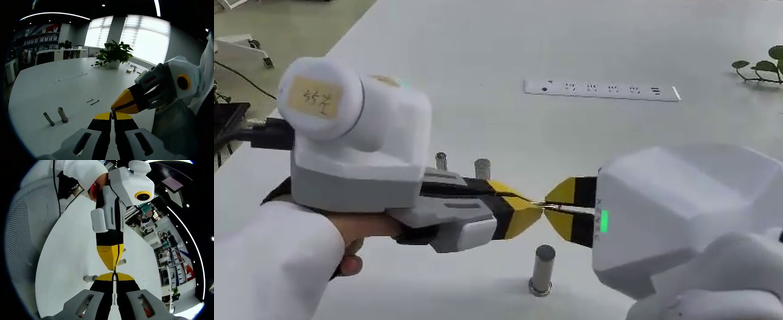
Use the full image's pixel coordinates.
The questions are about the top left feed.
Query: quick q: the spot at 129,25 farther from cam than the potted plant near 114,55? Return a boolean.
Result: true
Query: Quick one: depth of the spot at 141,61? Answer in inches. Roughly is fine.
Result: 85
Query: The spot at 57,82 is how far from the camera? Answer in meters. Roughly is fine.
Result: 0.36
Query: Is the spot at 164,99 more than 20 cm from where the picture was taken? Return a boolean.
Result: false
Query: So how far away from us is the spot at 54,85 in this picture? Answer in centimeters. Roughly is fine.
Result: 32
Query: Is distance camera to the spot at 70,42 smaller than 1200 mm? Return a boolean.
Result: false
